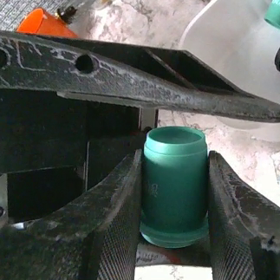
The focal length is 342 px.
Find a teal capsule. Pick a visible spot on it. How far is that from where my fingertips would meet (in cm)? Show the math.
Where the fingertips would meet: pixel (167, 163), depth ≈ 14.9 cm
Teal capsule: pixel (175, 172), depth ≈ 12.5 cm
Ahead = object depth - fingertip depth = 12.5 - 14.9 = -2.4 cm
Right of the fingertips ≈ 0.4 cm
Down from the fingertips ≈ 0.0 cm
Distance = √(ahead² + right² + down²) = √((-2.4)² + 0.4² + 0.0²) = 2.4 cm
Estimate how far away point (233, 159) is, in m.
0.34
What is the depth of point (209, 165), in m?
0.14
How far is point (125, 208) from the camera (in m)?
0.10
